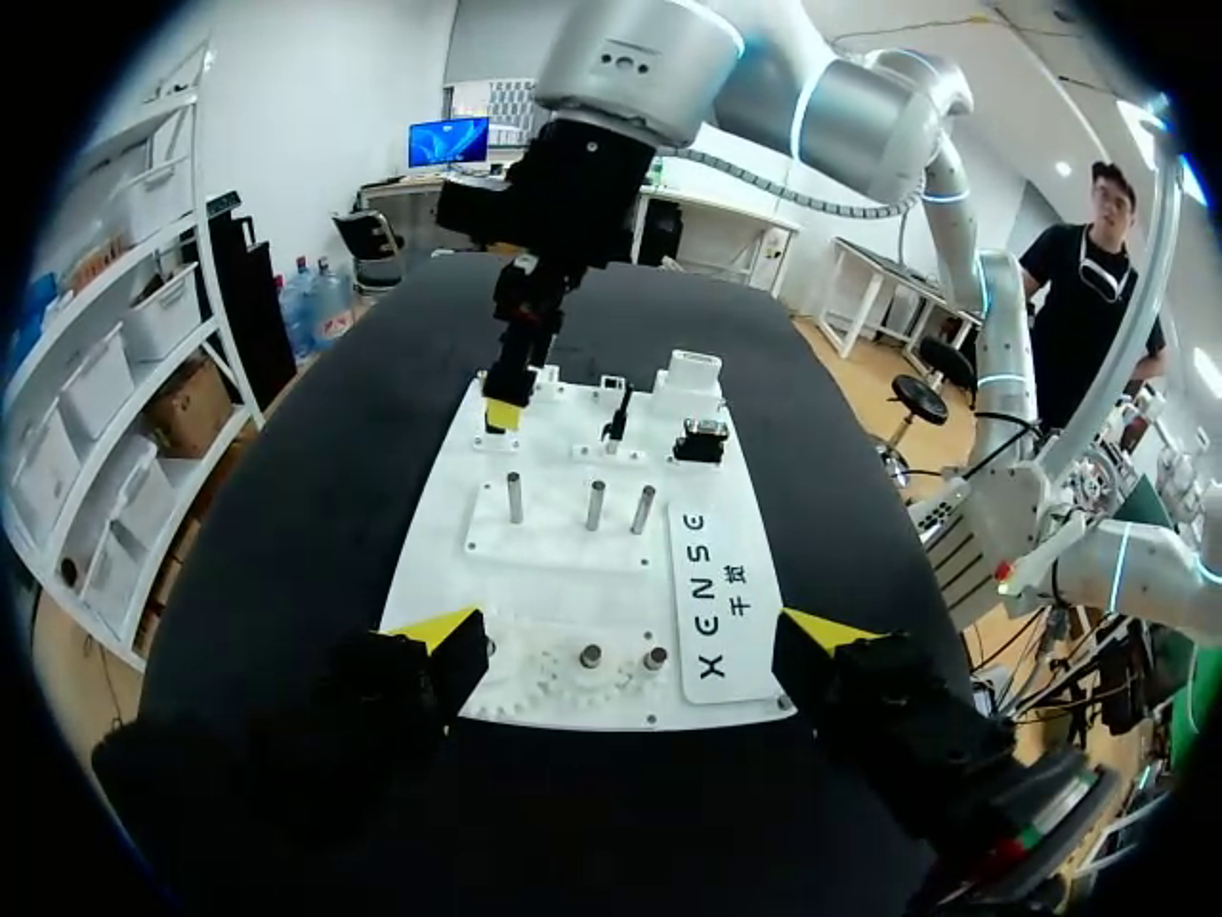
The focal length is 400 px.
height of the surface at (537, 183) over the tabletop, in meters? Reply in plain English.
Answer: Its height is 0.205 m.
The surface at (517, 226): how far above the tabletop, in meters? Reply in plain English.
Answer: Its height is 0.180 m.
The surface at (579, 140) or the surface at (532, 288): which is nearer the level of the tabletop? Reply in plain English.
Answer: The surface at (532, 288) is lower.
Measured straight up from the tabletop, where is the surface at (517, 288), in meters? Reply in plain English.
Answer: It's 0.144 m up.
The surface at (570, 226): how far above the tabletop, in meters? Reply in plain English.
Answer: It's 0.182 m up.
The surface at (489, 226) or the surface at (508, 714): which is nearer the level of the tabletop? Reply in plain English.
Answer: The surface at (508, 714) is lower.
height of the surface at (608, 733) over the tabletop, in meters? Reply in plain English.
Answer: Its height is 0.000 m.
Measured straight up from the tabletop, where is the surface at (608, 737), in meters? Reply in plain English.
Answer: It's 0.000 m up.
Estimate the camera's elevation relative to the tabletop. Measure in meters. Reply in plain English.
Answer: It's 0.225 m up.
